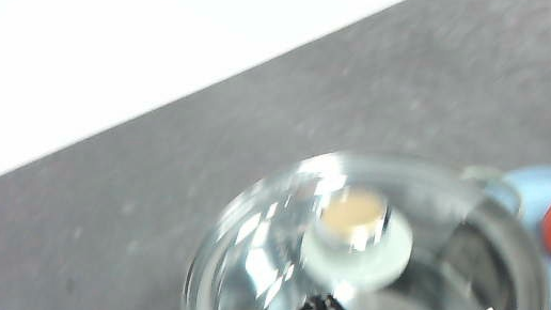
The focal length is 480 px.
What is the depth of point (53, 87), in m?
0.673
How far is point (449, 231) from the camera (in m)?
0.384
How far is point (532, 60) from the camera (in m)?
0.730
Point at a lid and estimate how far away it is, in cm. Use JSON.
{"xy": [431, 265], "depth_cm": 40.7}
